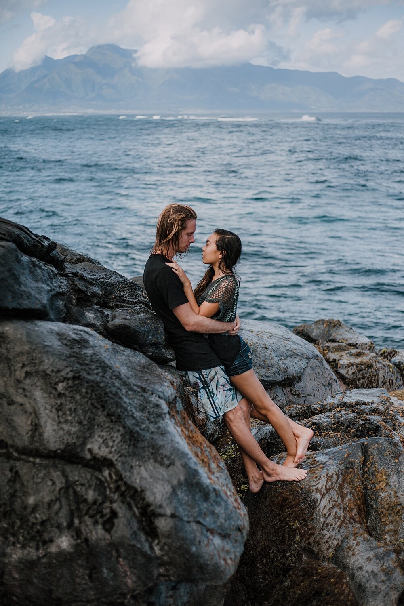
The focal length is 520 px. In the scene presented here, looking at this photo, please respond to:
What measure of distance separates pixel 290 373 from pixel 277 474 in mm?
3348

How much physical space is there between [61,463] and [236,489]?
244cm

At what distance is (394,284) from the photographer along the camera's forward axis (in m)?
20.5

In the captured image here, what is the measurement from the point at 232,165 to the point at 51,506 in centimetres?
5599

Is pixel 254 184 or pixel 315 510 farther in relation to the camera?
pixel 254 184

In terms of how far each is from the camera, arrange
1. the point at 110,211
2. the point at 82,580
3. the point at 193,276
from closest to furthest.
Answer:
1. the point at 82,580
2. the point at 193,276
3. the point at 110,211

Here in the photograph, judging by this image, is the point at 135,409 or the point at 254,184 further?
the point at 254,184

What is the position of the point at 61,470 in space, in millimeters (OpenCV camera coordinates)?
(-974, 1159, 3604)

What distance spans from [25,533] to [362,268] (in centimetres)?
2064

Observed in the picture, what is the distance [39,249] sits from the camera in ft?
16.8

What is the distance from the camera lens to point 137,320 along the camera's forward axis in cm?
515

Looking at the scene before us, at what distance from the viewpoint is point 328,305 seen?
60.3 ft

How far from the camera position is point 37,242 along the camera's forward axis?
5070 millimetres

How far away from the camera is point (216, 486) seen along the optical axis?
12.7 ft

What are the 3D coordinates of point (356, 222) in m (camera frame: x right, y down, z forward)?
(9.13, -4.77, 30.75)

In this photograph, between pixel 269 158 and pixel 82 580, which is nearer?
pixel 82 580

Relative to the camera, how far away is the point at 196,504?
368cm

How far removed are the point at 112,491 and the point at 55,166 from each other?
55.5 meters

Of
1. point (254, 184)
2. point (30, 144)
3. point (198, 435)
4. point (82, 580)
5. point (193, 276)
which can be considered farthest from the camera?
point (30, 144)

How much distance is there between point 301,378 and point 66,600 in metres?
5.59

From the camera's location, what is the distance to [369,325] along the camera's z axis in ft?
55.0

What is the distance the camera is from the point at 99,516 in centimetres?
354

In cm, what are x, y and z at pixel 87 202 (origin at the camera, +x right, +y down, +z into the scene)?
(-805, -708, 3662)
